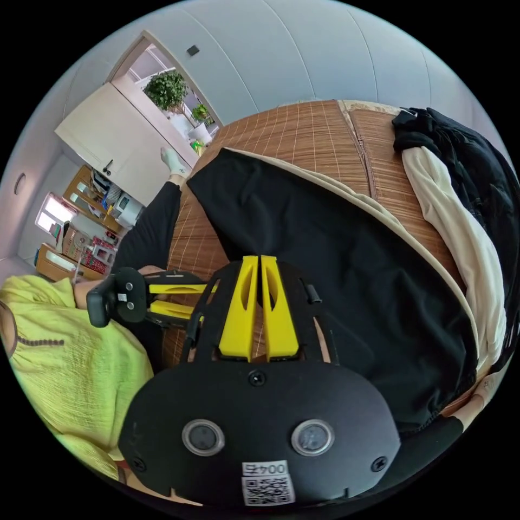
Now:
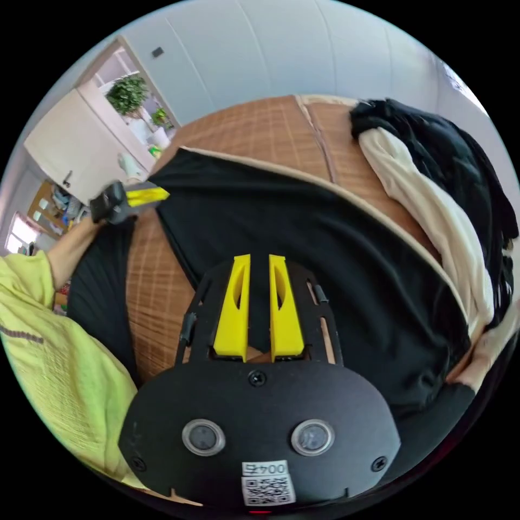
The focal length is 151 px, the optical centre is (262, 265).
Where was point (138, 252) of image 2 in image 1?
[178, 247]
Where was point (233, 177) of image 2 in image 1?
[275, 185]
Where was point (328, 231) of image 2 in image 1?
[361, 252]
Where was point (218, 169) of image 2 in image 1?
[261, 175]
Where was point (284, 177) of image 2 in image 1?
[324, 192]
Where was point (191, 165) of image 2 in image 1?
[234, 168]
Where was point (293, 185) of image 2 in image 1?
[333, 201]
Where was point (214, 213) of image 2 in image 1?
[254, 220]
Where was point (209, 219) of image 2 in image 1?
[249, 225]
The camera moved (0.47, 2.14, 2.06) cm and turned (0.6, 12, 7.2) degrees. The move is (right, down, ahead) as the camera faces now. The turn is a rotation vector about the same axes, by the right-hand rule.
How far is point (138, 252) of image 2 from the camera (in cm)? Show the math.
Same point in image 1: (178, 247)
Lens distortion: too large to triangulate
Estimated depth ≈ 39.0 cm
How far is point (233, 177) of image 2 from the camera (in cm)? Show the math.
Same point in image 1: (275, 185)
Lens distortion: too large to triangulate
Estimated depth ≈ 35.7 cm
